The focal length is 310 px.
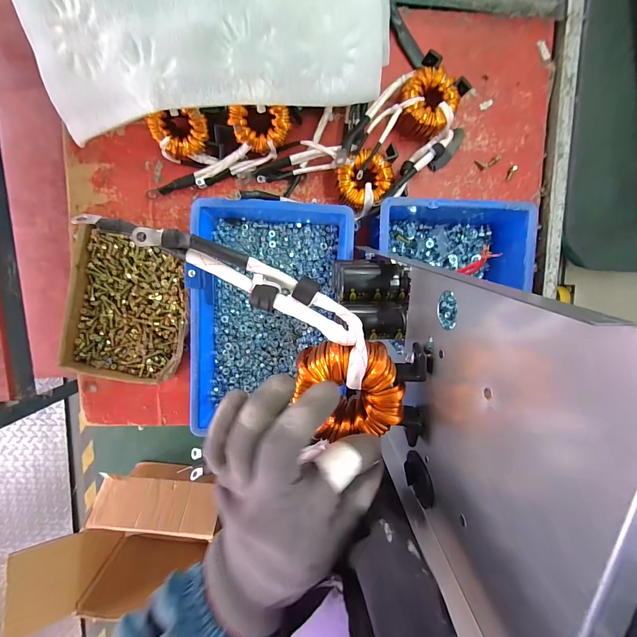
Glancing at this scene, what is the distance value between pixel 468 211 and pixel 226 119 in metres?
0.35

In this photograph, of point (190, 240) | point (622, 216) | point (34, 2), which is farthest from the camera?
point (622, 216)

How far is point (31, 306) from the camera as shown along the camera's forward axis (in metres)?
1.00

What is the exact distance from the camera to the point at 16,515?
1.28m

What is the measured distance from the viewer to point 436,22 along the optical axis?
45.2 centimetres

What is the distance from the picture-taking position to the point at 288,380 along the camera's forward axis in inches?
7.21

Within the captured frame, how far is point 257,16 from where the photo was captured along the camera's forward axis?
31.8cm

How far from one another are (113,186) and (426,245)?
0.46 metres

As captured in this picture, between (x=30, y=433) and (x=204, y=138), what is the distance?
146.7cm

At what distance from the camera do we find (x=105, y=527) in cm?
96.6

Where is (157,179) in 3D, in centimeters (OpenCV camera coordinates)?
(-23.3, -20.2, 45.5)

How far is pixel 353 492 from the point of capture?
0.652 feet

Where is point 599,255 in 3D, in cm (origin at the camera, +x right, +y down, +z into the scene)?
(44.9, -10.1, 50.0)

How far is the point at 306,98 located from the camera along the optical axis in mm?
357

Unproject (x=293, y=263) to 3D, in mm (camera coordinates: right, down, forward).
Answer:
(-36, -78, 446)

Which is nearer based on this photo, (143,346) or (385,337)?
(385,337)

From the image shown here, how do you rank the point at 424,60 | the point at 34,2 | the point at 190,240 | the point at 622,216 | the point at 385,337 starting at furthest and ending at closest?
the point at 622,216, the point at 424,60, the point at 34,2, the point at 385,337, the point at 190,240

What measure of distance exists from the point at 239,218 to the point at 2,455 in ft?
5.21

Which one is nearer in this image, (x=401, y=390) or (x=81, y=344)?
(x=401, y=390)

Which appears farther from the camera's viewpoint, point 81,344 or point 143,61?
point 81,344

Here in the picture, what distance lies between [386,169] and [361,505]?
0.40 meters

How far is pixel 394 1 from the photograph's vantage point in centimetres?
43.8

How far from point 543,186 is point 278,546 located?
57.9 cm
